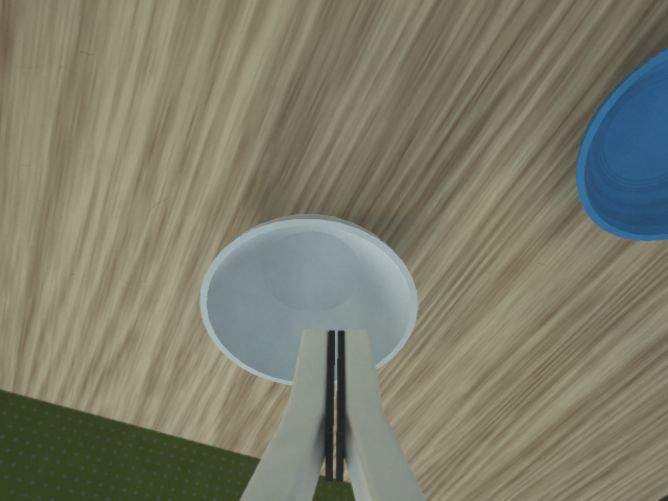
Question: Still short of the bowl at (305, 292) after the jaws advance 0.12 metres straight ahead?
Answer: nope

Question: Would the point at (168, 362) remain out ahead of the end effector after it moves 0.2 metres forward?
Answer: nope

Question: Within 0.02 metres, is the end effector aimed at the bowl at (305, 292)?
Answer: nope

